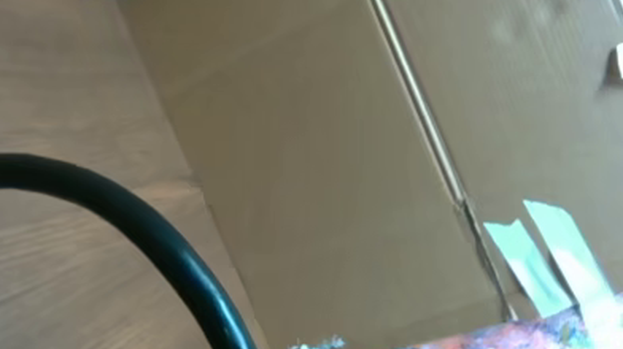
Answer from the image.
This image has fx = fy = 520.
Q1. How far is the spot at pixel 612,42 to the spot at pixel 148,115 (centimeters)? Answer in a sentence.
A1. In the real scene, the spot at pixel 612,42 and the spot at pixel 148,115 are separated by 74.8 cm, point to point.

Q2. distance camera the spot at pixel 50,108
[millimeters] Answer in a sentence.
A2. The spot at pixel 50,108 sits 711 mm from the camera.

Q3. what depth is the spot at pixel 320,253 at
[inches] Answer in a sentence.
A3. Along the camera's viewing axis, the spot at pixel 320,253 is 36.9 in out.

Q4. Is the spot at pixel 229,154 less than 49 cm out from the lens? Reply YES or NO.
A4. NO

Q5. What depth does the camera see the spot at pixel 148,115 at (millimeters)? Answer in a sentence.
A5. The camera sees the spot at pixel 148,115 at a depth of 927 mm.

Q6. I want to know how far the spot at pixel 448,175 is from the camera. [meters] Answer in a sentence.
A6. From where the picture was taken, the spot at pixel 448,175 is about 0.860 m away.

